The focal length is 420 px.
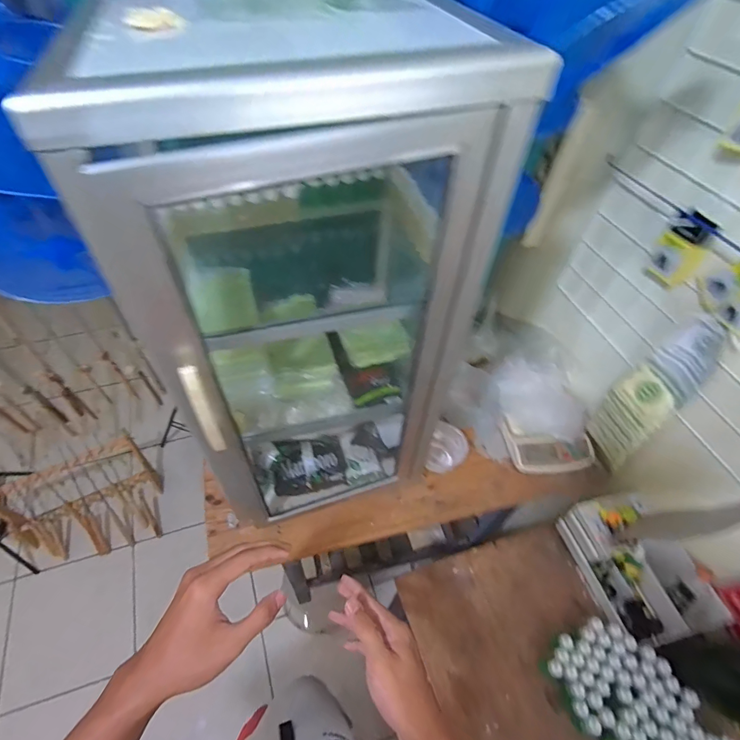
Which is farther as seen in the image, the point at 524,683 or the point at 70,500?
the point at 70,500

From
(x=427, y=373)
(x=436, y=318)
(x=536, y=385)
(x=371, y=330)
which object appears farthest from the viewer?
(x=536, y=385)

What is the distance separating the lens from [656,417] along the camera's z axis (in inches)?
28.56

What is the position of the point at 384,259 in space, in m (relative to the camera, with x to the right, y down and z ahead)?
(0.021, -0.188, 0.725)

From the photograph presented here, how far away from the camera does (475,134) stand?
1.090ft

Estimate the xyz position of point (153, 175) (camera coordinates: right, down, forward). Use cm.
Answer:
(-14.2, -12.7, 26.6)

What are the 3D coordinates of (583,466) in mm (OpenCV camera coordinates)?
(416, 191, 861)

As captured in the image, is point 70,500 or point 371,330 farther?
point 70,500

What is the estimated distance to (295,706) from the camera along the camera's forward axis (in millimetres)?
737

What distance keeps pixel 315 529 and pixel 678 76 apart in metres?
0.87

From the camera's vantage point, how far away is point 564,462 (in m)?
0.86

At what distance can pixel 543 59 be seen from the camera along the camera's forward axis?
1.015 feet

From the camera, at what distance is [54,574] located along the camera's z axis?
1.36 m

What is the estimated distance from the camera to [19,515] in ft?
4.43

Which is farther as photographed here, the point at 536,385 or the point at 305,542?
the point at 536,385

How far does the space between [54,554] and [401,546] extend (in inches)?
47.61

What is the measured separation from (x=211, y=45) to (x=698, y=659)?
3.314ft

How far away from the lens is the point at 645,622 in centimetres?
73.3

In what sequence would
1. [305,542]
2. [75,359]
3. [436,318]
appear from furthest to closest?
[75,359], [305,542], [436,318]

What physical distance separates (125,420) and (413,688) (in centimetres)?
168.2

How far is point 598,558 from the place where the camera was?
789mm

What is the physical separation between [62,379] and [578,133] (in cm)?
136.0

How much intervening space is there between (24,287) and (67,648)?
1.36 metres
